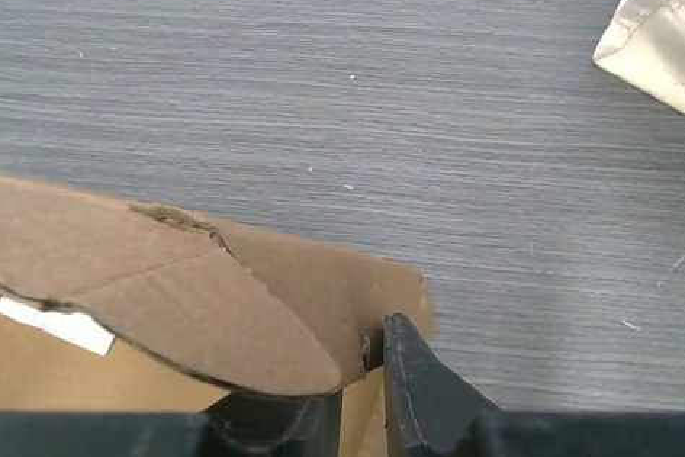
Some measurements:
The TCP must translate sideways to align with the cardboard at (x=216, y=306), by 0.8 inches to the left.
